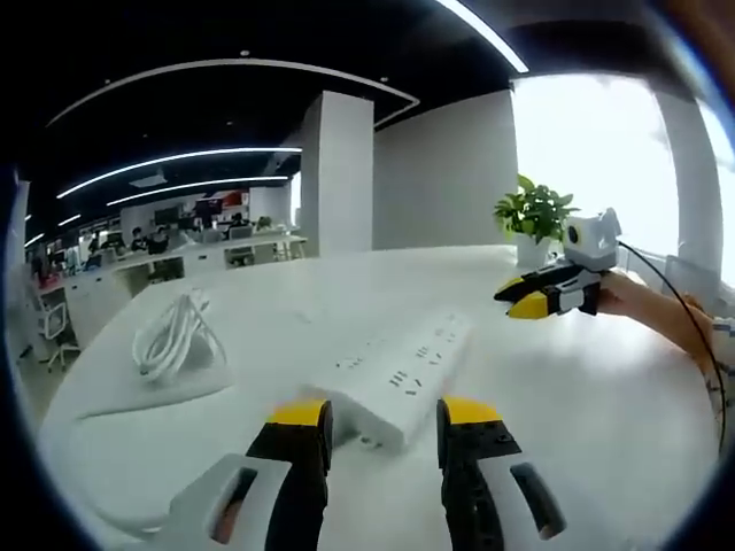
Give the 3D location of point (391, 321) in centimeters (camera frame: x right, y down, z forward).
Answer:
(1.7, 5.0, 32.7)

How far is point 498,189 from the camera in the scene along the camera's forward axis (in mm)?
2066

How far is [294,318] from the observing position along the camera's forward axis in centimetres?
32.5

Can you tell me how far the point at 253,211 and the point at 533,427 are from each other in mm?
5239

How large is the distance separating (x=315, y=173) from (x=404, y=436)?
8.685 feet

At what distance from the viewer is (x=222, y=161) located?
3518 millimetres

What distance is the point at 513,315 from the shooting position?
0.241 meters

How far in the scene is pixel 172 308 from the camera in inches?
9.13

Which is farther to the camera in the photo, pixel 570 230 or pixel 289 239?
pixel 289 239

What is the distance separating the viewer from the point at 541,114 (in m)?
1.541

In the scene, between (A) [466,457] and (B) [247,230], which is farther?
(B) [247,230]

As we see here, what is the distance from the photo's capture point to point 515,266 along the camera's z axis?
762mm

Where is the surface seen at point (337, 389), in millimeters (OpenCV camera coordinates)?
(-27, 67, 145)

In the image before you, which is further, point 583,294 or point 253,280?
point 253,280

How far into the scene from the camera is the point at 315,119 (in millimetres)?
2230

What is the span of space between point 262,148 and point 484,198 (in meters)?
3.754

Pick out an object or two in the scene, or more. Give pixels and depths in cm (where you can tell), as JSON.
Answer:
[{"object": "desk", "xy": [574, 413]}, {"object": "power strip", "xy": [397, 377], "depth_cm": 16.6}]

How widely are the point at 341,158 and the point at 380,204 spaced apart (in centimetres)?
108.4
